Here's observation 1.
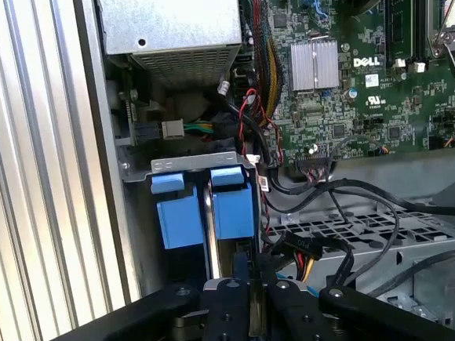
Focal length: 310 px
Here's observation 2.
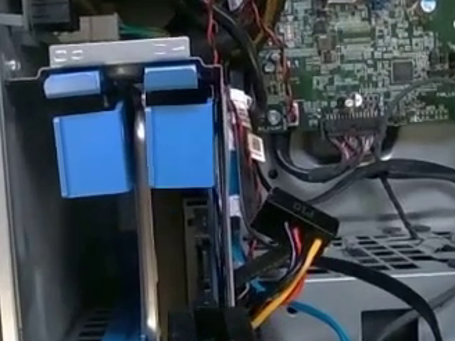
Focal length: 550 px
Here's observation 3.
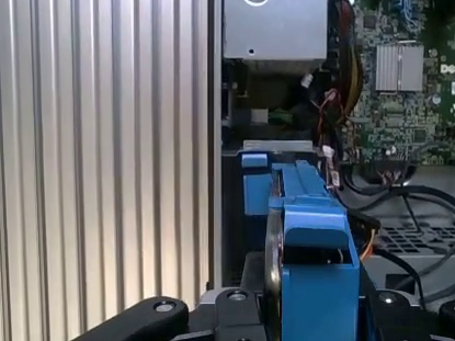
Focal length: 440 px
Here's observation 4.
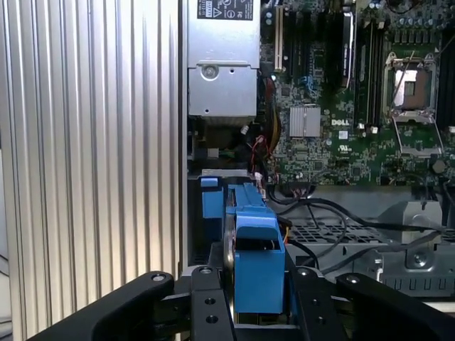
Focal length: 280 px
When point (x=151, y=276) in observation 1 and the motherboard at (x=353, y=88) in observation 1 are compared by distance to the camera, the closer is point (x=151, y=276) in observation 1.
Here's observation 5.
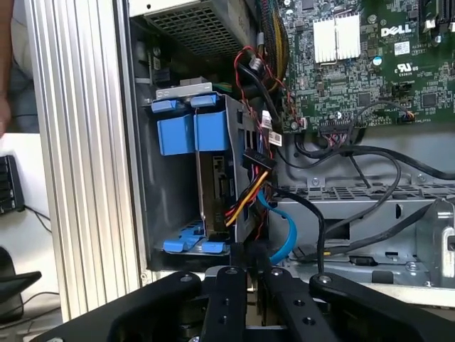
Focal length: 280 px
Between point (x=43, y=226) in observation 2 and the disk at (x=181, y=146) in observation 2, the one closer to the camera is the disk at (x=181, y=146) in observation 2.
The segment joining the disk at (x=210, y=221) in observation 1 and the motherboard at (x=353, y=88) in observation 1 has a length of 8.5 inches.
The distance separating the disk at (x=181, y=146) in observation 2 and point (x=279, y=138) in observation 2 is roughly 5.9 inches.
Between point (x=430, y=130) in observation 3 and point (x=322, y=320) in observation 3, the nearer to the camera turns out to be point (x=322, y=320) in observation 3.
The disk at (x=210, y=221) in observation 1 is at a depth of 6.8 inches.
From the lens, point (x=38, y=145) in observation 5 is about 23.6 inches away.
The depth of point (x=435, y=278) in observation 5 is 6.7 inches.
